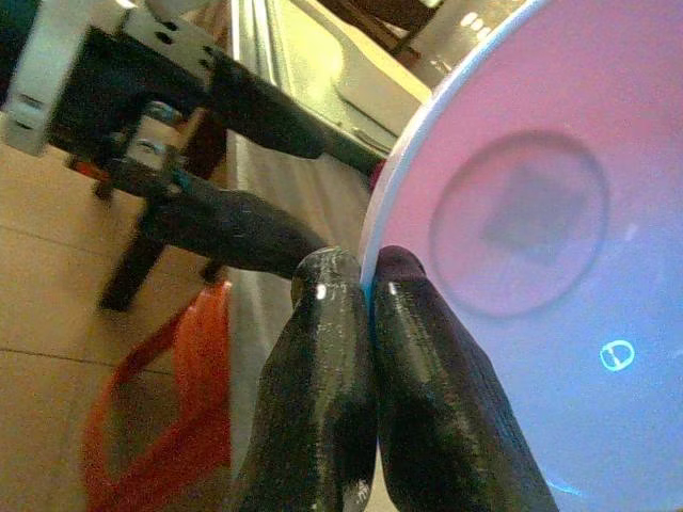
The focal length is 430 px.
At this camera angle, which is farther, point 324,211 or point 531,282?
point 324,211

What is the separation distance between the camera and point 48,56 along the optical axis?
122 millimetres

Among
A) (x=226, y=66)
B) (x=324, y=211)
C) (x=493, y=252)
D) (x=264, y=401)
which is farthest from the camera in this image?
(x=324, y=211)

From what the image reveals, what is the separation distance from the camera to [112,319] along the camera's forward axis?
2.920 ft

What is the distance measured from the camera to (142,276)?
0.871 m

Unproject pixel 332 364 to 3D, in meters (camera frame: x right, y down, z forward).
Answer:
(-0.001, 0.017, 0.061)

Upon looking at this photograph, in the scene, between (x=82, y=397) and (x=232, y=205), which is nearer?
(x=232, y=205)

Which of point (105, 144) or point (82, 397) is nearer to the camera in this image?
point (105, 144)

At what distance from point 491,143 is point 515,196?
2.0cm

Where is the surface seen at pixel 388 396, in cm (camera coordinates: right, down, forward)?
(0.7, 2.2, 6.2)

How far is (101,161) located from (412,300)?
0.130m

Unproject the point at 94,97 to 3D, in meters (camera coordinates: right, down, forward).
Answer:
(-0.081, -0.049, 0.139)

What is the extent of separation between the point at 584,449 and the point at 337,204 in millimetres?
230

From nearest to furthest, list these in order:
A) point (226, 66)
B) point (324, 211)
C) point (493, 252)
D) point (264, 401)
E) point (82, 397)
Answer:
1. point (264, 401)
2. point (493, 252)
3. point (226, 66)
4. point (324, 211)
5. point (82, 397)

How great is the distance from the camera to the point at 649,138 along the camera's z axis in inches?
5.00

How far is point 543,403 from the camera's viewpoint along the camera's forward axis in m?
0.142

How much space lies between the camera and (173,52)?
0.482 ft

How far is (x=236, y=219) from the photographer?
15.6cm

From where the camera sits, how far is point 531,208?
133 mm

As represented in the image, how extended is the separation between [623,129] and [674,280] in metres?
0.055

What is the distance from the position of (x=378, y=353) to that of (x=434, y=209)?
0.065 meters

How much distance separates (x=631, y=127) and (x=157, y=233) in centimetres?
15.4

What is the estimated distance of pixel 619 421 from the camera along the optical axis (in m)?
0.143
